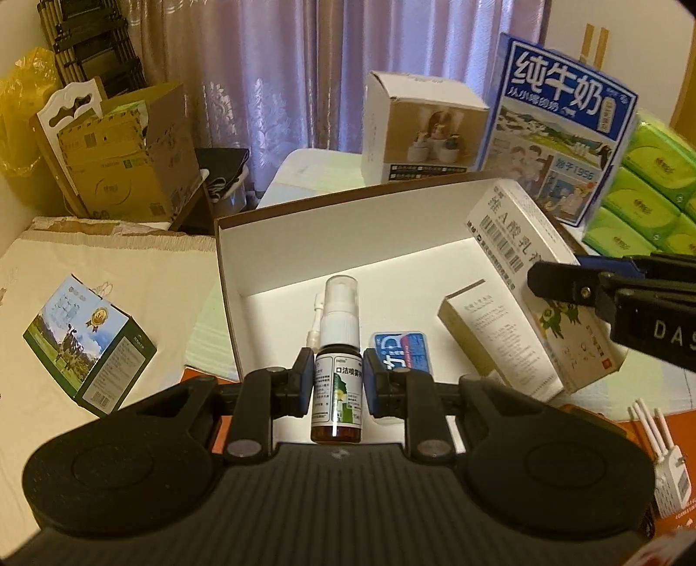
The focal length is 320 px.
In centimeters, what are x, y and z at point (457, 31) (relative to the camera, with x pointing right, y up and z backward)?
(44.6, 92.9, -91.1)

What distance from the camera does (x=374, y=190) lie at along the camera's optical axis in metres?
0.314

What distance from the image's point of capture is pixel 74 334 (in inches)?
18.57

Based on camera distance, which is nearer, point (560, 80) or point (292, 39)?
point (560, 80)

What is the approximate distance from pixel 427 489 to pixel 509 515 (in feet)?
0.054

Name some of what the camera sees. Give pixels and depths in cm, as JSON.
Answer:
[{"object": "open white box", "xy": [348, 244], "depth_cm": 35.6}, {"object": "upright spray bottle", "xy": [337, 370], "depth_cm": 13.4}]

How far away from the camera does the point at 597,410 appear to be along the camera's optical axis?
0.266 metres

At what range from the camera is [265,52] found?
3.678ft

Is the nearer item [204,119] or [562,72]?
[562,72]

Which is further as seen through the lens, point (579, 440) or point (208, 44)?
point (208, 44)

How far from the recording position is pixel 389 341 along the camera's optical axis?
0.297 metres

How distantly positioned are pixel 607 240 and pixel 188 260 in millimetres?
917

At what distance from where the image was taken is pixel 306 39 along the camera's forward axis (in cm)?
105.1

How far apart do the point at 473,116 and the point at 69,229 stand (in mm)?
1244

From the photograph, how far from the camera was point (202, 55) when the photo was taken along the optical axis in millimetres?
1129

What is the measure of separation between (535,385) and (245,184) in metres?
1.567

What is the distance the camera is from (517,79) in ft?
1.122

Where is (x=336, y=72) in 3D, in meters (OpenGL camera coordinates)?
(-0.013, 0.812, -1.113)
